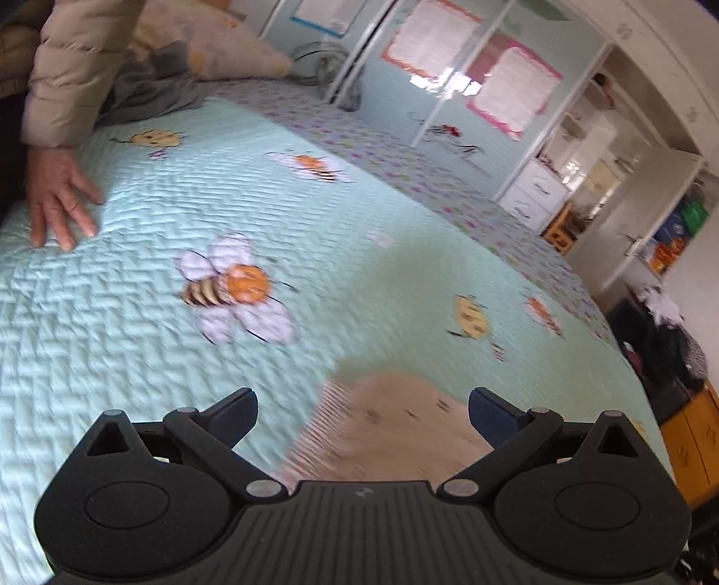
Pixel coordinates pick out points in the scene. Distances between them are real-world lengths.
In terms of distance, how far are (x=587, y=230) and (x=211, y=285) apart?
3.463m

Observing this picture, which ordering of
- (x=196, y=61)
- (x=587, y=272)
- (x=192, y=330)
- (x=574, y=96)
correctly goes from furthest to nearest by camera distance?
(x=587, y=272) → (x=574, y=96) → (x=196, y=61) → (x=192, y=330)

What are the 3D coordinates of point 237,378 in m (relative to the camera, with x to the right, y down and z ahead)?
(-0.095, 0.051, 0.238)

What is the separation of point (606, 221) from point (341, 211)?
304.2cm

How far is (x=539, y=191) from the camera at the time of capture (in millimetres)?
2066

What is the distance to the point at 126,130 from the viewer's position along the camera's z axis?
1.302 feet

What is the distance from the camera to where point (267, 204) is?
42.9 cm

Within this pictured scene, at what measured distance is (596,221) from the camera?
8.533 feet

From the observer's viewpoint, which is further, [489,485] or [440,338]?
[440,338]

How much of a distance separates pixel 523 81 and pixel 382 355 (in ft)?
7.567

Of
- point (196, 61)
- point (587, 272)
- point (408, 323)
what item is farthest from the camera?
point (587, 272)

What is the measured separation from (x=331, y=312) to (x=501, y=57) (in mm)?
2298

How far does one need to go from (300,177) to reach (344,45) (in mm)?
1977

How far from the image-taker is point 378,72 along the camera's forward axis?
186.1 centimetres

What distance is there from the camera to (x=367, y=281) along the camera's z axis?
1.360ft

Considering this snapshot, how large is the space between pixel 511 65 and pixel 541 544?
2477 mm

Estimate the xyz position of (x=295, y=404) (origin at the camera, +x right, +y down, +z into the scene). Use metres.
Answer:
(-0.053, 0.072, 0.248)

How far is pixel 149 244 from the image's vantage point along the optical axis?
0.280 m

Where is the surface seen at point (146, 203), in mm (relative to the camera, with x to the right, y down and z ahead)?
(-249, -124, 314)

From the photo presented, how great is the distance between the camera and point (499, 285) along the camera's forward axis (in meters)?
0.640

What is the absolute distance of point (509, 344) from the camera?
49.1 cm

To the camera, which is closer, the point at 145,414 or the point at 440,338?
the point at 145,414

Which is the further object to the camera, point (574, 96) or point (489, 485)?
point (574, 96)
